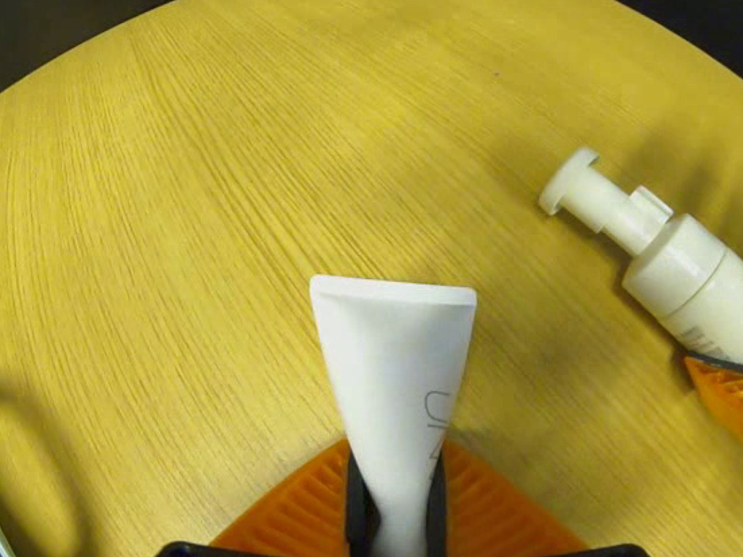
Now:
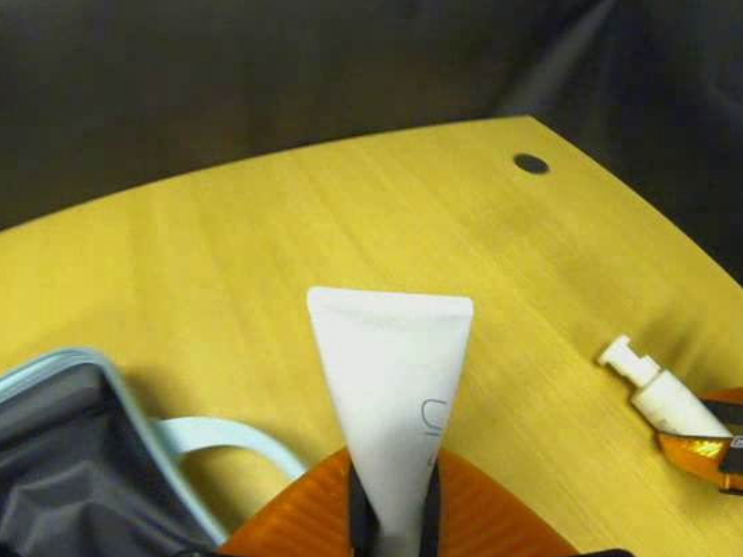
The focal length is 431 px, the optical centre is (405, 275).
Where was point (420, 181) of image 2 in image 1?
[275, 6]
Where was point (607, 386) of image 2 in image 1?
[573, 253]
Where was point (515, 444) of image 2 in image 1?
hidden
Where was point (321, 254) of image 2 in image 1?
[116, 119]
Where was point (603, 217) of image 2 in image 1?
[557, 16]
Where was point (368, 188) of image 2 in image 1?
[203, 29]
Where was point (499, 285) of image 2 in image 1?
[366, 102]
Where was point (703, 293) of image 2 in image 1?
[725, 114]
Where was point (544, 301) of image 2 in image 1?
[446, 116]
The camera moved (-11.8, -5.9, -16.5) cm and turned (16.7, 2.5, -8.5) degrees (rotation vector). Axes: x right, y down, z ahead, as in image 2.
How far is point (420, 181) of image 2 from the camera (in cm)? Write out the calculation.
In image 1: (275, 6)
Lens distortion: too large to triangulate
Depth by eye ≈ 54.3 cm
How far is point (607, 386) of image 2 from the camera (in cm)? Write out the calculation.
In image 1: (573, 253)
Lens distortion: too large to triangulate
Depth by eye ≈ 35.6 cm
